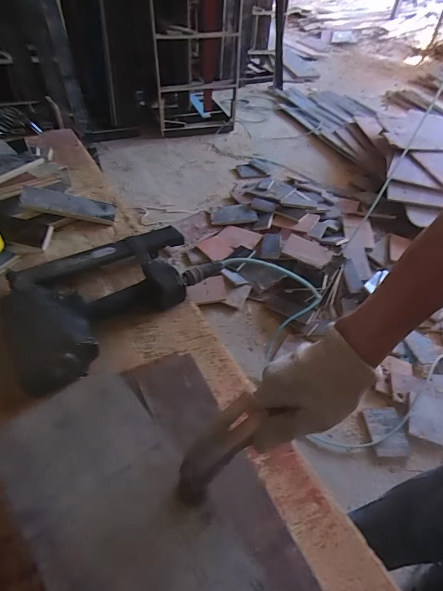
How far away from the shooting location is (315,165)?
2293mm

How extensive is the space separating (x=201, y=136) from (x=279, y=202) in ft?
2.941

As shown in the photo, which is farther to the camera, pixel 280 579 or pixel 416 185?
pixel 416 185

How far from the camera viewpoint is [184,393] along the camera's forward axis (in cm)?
45.3

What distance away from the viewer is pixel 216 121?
2.527 m

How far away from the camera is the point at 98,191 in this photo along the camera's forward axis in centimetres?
81.5

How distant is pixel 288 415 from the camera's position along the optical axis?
33.7 centimetres

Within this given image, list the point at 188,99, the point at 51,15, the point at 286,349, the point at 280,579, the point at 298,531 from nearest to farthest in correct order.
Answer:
the point at 280,579, the point at 298,531, the point at 286,349, the point at 51,15, the point at 188,99

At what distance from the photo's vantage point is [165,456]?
38.1 centimetres

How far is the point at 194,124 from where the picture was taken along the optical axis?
250.0 cm

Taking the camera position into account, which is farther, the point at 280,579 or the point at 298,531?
the point at 298,531

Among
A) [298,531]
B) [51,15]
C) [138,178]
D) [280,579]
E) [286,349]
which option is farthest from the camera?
[138,178]

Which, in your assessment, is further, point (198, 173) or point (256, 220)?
point (198, 173)

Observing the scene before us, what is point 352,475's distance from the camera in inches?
41.17

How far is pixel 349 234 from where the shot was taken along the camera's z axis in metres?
1.710

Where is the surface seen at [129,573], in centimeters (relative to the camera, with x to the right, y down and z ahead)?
(-7.9, 24.0, 31.1)

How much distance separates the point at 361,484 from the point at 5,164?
1191mm

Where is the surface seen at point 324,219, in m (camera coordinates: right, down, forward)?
(0.518, -0.381, 1.811)

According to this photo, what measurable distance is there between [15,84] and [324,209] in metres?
1.591

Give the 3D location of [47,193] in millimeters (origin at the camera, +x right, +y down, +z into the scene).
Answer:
(-335, -197, 693)

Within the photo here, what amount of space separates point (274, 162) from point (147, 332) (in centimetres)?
202.2

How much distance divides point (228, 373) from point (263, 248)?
1.198 meters

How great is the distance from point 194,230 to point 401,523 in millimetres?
1409
